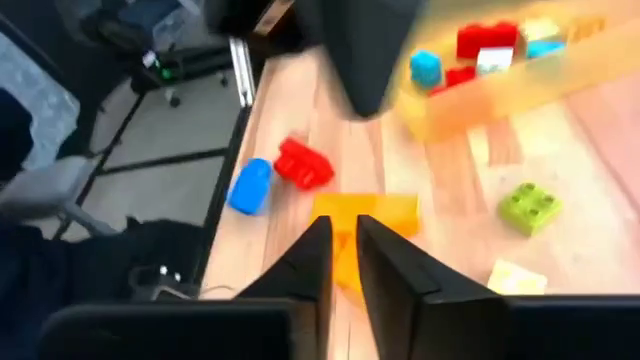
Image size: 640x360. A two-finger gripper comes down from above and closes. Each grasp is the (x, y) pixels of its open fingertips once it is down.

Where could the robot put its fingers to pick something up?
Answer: [[479, 192], [584, 238]]

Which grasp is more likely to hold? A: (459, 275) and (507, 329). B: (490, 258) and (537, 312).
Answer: B

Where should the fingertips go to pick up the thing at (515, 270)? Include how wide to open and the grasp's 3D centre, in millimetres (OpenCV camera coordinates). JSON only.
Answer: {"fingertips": [[504, 313], [520, 263]], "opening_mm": 41, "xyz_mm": [142, 80, 235]}

